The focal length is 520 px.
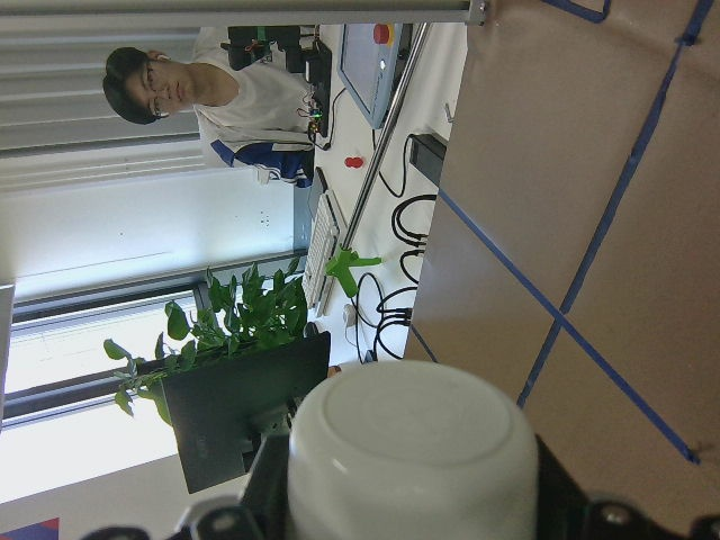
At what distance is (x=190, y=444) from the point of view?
105.8 centimetres

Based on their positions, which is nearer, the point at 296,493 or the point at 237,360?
the point at 296,493

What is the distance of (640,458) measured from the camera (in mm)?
439

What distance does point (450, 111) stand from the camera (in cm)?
73.3

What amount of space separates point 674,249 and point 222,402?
84.5 cm

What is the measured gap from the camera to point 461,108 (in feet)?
1.908

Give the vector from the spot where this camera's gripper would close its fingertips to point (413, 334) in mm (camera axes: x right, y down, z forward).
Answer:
(67, 43, 651)

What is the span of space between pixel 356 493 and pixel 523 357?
0.498 meters

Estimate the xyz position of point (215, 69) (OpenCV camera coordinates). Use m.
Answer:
(-0.396, -0.541, 1.409)

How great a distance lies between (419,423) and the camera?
11.4 centimetres

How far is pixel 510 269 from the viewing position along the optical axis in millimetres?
559

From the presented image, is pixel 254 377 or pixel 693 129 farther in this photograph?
pixel 254 377

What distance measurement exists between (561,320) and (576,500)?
41.0 centimetres

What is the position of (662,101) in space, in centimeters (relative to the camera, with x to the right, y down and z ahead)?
(20.9, -11.8, 36.4)

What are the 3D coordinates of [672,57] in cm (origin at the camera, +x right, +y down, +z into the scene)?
(20.9, -14.3, 35.0)

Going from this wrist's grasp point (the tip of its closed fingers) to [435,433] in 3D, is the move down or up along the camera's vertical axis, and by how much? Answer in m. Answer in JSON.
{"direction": "up", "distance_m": 0.023}

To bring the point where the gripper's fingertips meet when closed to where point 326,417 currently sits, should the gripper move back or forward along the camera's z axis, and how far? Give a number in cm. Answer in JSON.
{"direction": "back", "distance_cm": 4.4}

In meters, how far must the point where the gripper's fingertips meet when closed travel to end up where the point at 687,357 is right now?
0.317

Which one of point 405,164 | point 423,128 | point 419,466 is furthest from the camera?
point 405,164

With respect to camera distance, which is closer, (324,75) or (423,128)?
(423,128)

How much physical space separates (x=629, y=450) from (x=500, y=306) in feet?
0.640

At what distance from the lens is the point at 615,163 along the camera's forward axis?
0.409 metres

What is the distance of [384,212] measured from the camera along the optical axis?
3.265 feet

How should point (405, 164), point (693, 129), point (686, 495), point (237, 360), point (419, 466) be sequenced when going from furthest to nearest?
point (237, 360), point (405, 164), point (686, 495), point (693, 129), point (419, 466)

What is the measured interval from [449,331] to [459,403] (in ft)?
1.939

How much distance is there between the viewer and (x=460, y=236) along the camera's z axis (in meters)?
0.636

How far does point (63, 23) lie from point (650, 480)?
57.9cm
